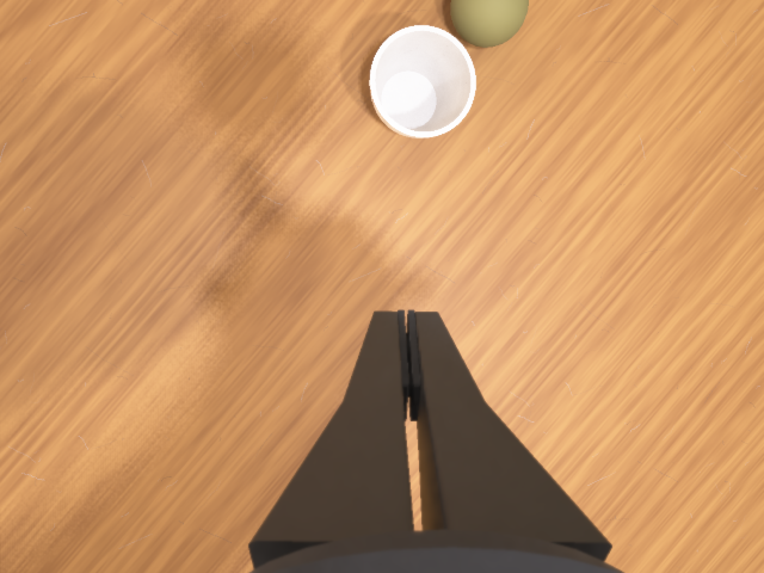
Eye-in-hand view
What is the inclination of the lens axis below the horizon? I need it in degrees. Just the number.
80
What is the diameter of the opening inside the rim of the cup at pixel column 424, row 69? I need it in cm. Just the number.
5.1
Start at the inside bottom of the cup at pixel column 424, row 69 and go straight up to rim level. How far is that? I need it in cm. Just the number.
4.1
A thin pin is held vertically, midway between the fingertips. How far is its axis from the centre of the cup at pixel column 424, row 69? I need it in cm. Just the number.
10.9
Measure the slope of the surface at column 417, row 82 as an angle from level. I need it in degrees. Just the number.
0
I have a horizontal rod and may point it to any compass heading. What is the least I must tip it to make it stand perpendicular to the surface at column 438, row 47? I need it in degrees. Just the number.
9
